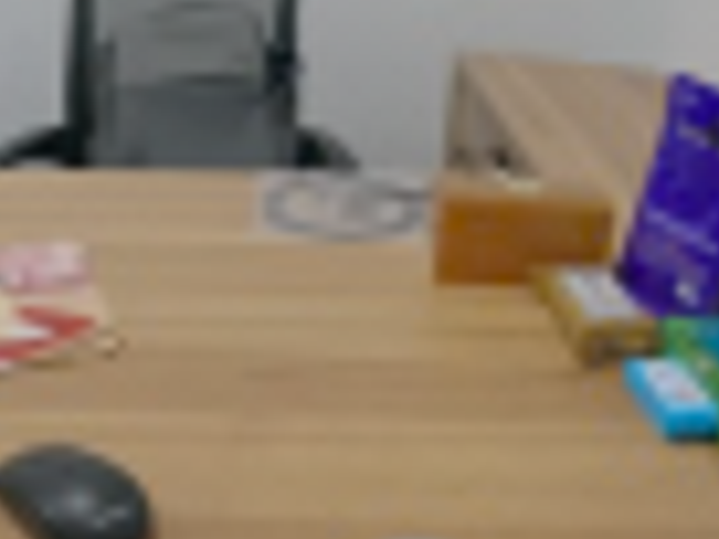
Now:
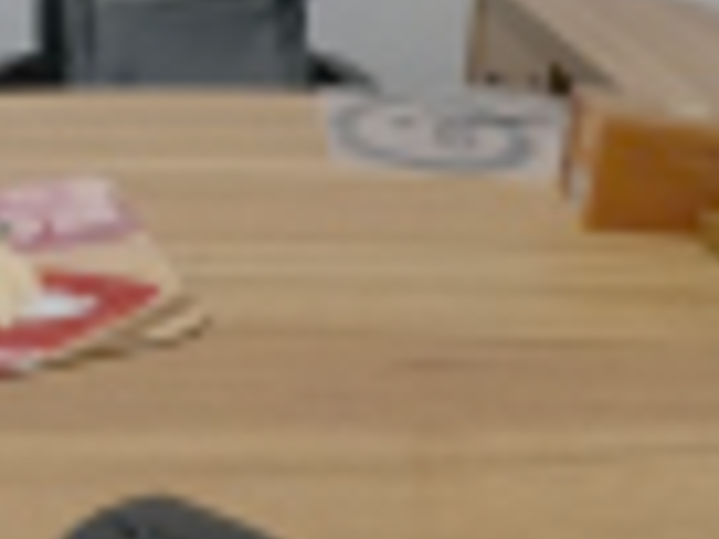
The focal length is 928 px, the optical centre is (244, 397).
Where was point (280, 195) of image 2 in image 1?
[202, 257]
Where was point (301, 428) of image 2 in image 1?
[166, 411]
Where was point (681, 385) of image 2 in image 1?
[457, 394]
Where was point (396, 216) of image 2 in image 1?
[284, 273]
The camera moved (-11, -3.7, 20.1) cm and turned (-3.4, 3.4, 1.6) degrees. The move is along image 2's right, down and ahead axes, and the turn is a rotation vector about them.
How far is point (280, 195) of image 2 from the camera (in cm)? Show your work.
Same point in image 1: (202, 257)
Lens distortion: small
Corrected for the turn = (202, 257) rotated by (3.4, -3.4, -1.6) degrees = (141, 201)
Parallax in x = 141 - 280 = -139 px
Pixels from centre = 141 - 244 = -103 px
Depth = (focal length × move right - pixels from centre × move ahead) / parallax = (928 × (-11) - (-103) × 20.1) / (-139) = (-10208 - (-2070.3)) / (-139) = -8137.7 / (-139) = 58.5 cm
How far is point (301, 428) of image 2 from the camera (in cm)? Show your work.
Same point in image 1: (166, 411)
Lens distortion: small
Corrected for the turn = (166, 411) rotated by (3.4, -3.4, -1.6) degrees = (110, 359)
Parallax in x = 110 - 301 = -191 px
Pixels from centre = 110 - 244 = -134 px
Depth = (focal length × move right - pixels from centre × move ahead) / parallax = (928 × (-11) - (-134) × 20.1) / (-191) = (-10208 - (-2693.4)) / (-191) = -7514.6 / (-191) = 39.3 cm
